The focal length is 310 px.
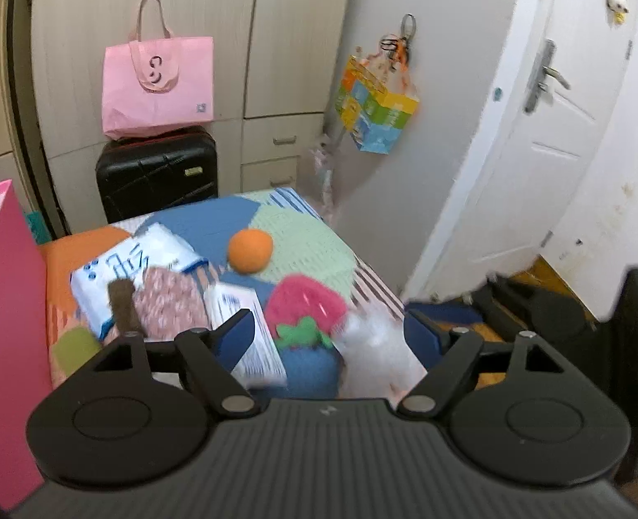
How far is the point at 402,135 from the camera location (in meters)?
0.810

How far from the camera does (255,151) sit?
107.8 centimetres

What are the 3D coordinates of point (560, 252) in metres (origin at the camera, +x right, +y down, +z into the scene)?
(1.252, -0.018, 1.241)

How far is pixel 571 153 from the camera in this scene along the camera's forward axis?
825 mm

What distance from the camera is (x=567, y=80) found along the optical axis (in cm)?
56.1

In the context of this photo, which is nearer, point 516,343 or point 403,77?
point 516,343

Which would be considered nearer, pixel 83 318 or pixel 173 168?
pixel 83 318

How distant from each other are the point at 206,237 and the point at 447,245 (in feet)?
2.524

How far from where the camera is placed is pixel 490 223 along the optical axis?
2.970 ft

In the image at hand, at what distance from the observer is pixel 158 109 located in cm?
65.4

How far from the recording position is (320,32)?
85.6 cm

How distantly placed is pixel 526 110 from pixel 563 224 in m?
0.933

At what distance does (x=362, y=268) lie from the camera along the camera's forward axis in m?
0.321

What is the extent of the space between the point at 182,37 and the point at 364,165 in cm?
73.1

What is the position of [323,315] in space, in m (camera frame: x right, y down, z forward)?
(0.003, 0.039, 0.216)

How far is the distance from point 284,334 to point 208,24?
905 mm

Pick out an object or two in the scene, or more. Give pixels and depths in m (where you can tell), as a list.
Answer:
- blurred puff (372, 339): 0.204 m
- box wall (13, 318)
- floral pouch (170, 301): 0.183 m
- blue-white tissue pack (129, 268): 0.244 m
- pink bag (157, 86): 0.627 m
- green plush (75, 347): 0.162 m

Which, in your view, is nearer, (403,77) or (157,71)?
(157,71)
